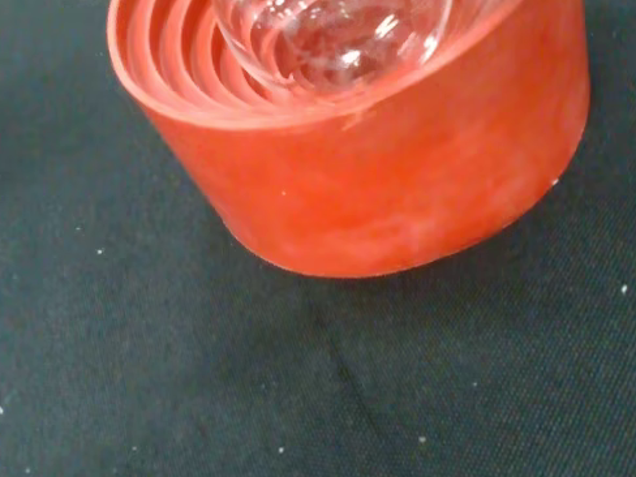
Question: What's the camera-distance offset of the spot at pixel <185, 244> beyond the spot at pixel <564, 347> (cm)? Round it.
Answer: 4

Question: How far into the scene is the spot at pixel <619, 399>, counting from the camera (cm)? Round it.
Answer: 14

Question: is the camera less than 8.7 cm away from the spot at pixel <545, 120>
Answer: Nope.

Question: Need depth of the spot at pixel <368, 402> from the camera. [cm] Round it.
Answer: 15

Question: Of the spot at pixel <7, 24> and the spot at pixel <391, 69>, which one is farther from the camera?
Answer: spot at pixel <7, 24>

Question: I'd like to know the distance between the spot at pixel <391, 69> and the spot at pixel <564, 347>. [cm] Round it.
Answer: 6

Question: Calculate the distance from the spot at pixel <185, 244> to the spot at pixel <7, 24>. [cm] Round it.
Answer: 14

